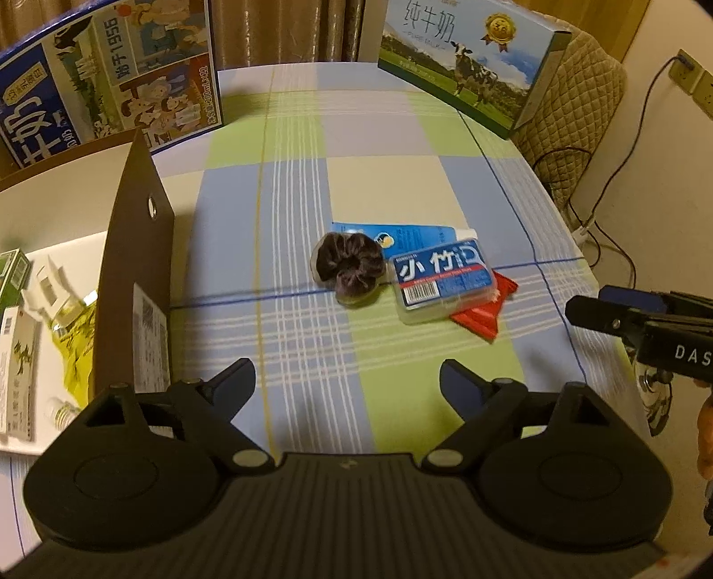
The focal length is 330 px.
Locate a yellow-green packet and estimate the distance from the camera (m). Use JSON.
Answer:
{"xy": [75, 343], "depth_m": 0.210}

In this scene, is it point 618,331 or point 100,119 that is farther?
point 100,119

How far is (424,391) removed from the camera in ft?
0.834

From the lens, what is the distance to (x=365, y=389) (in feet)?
0.827

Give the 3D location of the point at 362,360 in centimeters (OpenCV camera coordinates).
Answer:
(1.1, 6.3, 26.4)

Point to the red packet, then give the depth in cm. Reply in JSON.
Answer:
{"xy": [483, 311], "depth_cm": 27.3}

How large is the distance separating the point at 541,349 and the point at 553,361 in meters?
0.019

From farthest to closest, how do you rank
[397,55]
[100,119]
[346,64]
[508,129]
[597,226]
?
1. [597,226]
2. [346,64]
3. [397,55]
4. [508,129]
5. [100,119]

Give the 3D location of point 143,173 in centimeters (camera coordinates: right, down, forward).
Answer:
(-16.6, -8.8, 22.2)

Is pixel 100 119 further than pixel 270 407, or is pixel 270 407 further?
pixel 100 119

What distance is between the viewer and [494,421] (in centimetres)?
7.3

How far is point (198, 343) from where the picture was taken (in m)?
0.255

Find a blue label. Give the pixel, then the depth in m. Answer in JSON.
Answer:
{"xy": [440, 283], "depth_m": 0.262}

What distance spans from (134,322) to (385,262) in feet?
0.694

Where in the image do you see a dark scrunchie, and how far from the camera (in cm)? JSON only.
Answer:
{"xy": [350, 267], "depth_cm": 27.6}

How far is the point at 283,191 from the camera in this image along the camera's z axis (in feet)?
1.129

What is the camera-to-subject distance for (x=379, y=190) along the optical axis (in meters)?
0.358

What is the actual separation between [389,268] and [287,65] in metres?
0.457

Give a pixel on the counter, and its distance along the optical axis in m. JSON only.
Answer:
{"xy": [401, 177], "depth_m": 0.372}

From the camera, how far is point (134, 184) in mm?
203

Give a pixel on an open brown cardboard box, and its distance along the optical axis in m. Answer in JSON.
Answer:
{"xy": [133, 267], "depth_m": 0.192}

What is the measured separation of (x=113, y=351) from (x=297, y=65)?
55.9 centimetres

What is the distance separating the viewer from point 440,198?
363 millimetres
